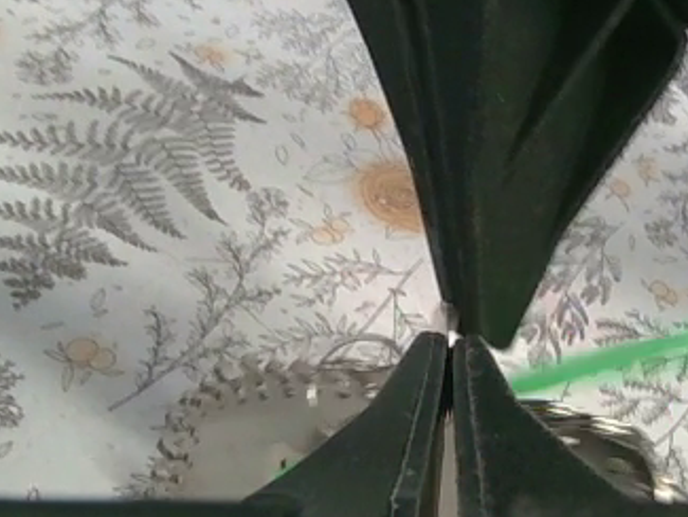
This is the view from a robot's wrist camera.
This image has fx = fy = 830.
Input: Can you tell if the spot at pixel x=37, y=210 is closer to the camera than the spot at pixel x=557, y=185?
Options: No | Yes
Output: No
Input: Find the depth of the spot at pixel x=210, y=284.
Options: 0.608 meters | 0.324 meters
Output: 0.324 meters
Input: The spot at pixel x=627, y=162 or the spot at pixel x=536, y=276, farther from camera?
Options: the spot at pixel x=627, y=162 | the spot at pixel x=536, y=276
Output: the spot at pixel x=627, y=162
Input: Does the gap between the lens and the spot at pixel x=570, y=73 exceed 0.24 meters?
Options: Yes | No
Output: No
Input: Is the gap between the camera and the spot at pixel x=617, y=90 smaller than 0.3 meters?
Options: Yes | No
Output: Yes
